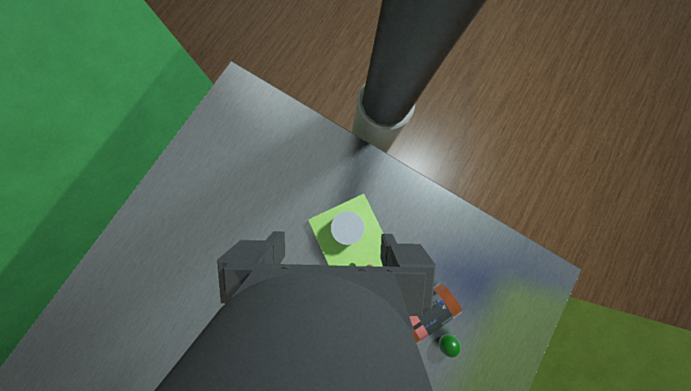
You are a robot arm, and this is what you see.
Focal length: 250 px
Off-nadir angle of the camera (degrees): 8°
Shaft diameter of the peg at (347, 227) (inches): 1.8 inches
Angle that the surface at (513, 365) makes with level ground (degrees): 0°
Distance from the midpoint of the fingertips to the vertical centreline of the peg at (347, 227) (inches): 0.9 inches
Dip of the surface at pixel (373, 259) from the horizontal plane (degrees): 0°
